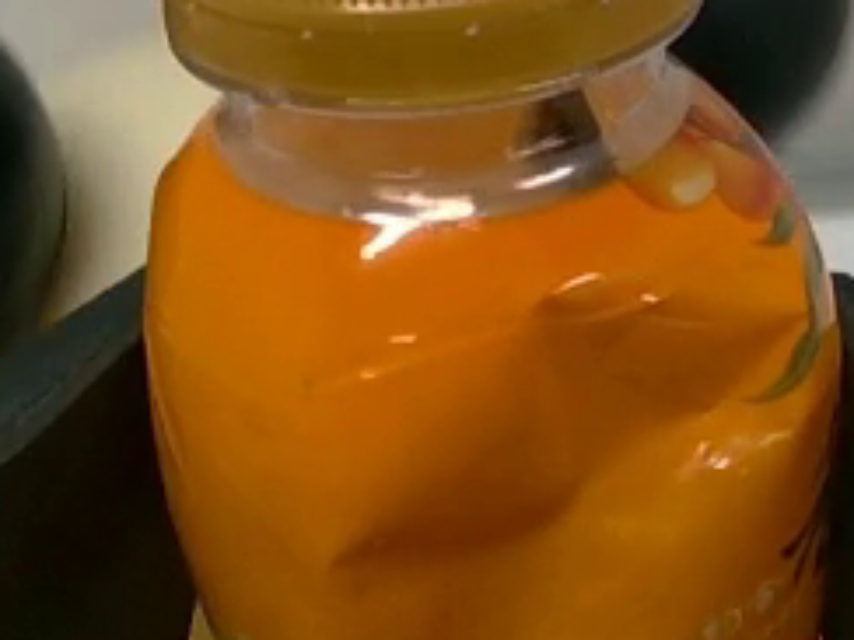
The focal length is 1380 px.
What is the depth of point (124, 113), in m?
0.222
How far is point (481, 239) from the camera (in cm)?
9.6
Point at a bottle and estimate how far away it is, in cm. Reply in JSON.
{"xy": [488, 323], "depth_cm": 9.1}
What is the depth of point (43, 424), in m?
0.099
